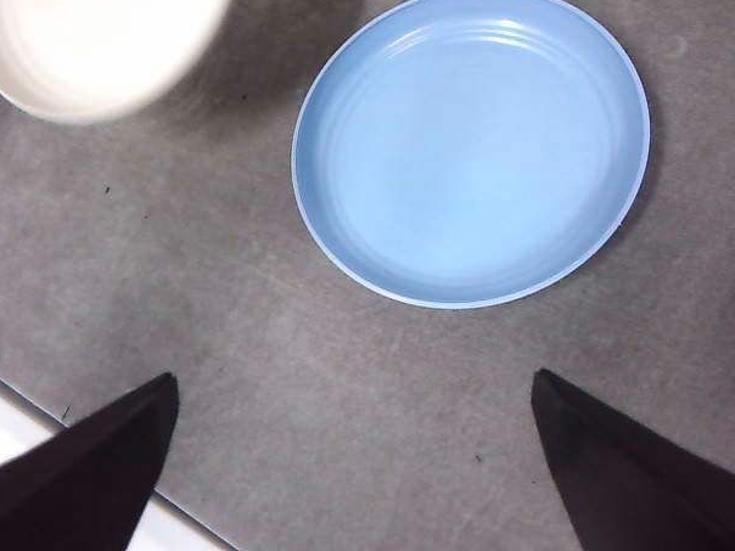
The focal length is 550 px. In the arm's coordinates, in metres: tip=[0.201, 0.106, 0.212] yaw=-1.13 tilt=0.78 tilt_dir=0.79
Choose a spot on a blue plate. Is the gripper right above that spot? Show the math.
Blue plate: at (472, 145)
Going straight down, the gripper lands at: (469, 430)
Offset right in the image ≈ 0.014 m
Offset up in the image ≈ 0.166 m
Image right, in the arm's axes = (cos(yaw), sin(yaw)) = (cos(-1.13), sin(-1.13)) = (0.427, -0.904)
Image up, in the arm's axes = (-sin(yaw), cos(yaw)) = (0.904, 0.427)
Move = offset right × image right + offset up × image up = 0.014 × (0.427, -0.904) + 0.166 × (0.904, 0.427) = (0.156, 0.058) m
New position = tip + move = (0.201, 0.106) + (0.156, 0.058) = (0.357, 0.164) m
Distance to move = √(0.156² + 0.058²) = 0.166 m
Lined up (within 0.02 m)? 0.166 ≥ 0.02, so no
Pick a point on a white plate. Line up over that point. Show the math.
White plate: at (90, 34)
Going straight down, the gripper lands at: (469, 430)
Offset right in the image ≈ -0.213 m
Offset up in the image ≈ 0.241 m
Image right, in the arm's axes = (cos(yaw), sin(yaw)) = (cos(-1.13), sin(-1.13)) = (0.427, -0.904)
Image up, in the arm's axes = (-sin(yaw), cos(yaw)) = (0.904, 0.427)
Move = offset right × image right + offset up × image up = -0.213 × (0.427, -0.904) + 0.241 × (0.904, 0.427) = (0.127, 0.295) m
New position = tip + move = (0.201, 0.106) + (0.127, 0.295) = (0.328, 0.401) m
Distance to move = √(0.127² + 0.295²) = 0.321 m
Already lined up (within 0.02 m)? 0.321 ≥ 0.02, so no
